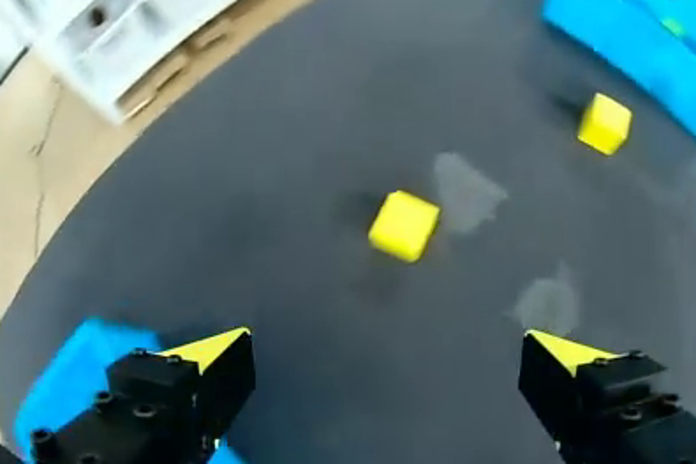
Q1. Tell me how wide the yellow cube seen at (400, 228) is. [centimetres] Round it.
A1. 3 cm

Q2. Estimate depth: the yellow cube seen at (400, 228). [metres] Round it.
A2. 0.22 m

